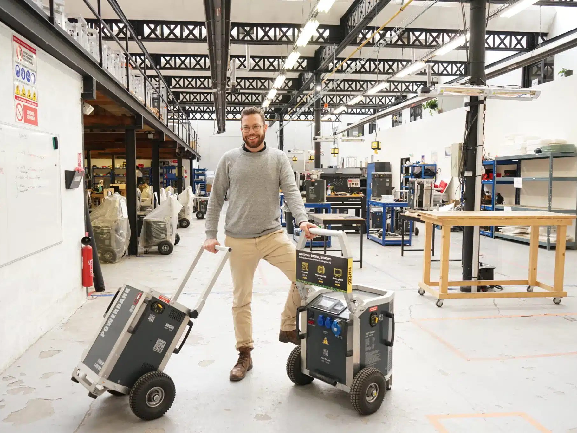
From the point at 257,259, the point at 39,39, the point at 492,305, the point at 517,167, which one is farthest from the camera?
the point at 517,167

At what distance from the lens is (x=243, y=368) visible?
282 cm

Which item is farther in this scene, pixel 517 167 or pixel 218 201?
pixel 517 167

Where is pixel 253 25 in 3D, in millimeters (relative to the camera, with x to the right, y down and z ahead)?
(-943, -5122, 11444)

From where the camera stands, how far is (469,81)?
17.5 ft

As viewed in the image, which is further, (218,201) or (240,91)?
(240,91)

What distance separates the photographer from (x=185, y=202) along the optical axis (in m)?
11.0

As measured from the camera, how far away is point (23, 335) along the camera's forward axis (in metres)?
3.15

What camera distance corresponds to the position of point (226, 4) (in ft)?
22.0

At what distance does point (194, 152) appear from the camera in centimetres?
1929

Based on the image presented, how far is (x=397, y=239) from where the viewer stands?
28.8ft

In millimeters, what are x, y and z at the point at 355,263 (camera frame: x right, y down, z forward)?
(1066, 749, 6793)

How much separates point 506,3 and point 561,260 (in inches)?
204

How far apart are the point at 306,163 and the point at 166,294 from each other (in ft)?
31.7

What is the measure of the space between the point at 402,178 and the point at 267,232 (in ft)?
46.4

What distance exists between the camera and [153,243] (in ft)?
24.7

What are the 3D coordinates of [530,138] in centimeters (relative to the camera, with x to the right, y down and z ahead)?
(531, -170, 947)

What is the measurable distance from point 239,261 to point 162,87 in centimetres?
1276

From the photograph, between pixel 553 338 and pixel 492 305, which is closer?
pixel 553 338

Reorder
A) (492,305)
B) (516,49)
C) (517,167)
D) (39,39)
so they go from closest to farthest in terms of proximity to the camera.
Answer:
(39,39), (492,305), (517,167), (516,49)

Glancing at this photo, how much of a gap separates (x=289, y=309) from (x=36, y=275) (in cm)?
213

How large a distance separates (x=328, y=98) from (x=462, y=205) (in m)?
16.1

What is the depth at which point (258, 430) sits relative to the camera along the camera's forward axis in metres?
2.22
